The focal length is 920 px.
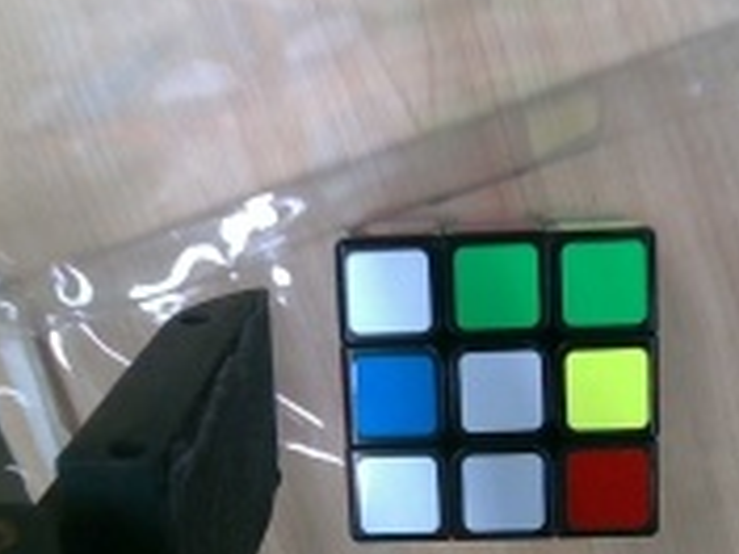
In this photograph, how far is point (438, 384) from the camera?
0.171 meters

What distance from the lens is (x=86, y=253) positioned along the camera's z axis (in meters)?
0.228

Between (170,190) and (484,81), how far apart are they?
0.079 meters

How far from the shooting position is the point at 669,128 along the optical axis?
206 millimetres

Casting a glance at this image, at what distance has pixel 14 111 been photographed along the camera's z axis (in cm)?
22.6

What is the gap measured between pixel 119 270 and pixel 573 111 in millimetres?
115

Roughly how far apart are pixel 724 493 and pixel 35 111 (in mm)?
190

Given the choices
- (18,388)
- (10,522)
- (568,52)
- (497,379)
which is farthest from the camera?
(18,388)

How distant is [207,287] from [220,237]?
1.3cm

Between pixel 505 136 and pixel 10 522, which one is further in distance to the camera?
pixel 505 136

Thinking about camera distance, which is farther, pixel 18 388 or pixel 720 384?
pixel 18 388

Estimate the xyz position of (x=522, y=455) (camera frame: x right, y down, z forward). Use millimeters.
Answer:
(29, 34, 171)

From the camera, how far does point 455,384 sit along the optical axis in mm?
171

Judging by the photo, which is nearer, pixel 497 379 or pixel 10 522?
pixel 10 522

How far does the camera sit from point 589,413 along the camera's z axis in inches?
6.60

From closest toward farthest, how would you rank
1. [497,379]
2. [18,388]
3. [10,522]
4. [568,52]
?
[10,522] < [497,379] < [568,52] < [18,388]

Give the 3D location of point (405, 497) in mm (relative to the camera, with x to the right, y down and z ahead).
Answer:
(7, 42, 175)

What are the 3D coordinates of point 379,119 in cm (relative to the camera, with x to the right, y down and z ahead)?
(0.3, -3.7, 21.5)

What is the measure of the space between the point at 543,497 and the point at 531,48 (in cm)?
10.2

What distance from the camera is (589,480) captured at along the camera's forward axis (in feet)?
0.555

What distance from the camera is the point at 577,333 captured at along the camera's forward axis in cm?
16.6

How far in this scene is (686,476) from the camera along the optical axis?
0.708 ft

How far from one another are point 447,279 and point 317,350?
0.063 meters
